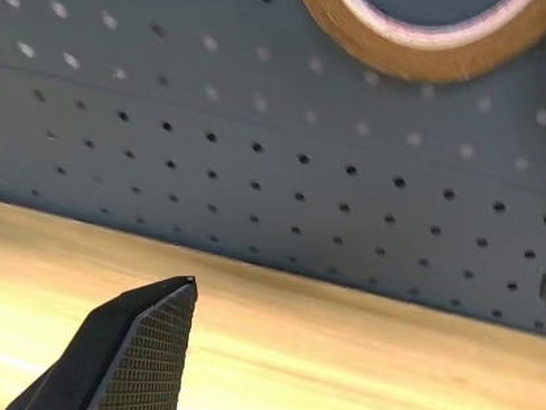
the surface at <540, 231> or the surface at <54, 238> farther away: the surface at <54, 238>
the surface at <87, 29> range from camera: 0.234 meters
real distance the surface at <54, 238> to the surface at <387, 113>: 0.211 meters
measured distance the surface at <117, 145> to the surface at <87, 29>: 0.061 meters
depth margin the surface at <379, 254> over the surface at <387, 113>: 0.058 meters
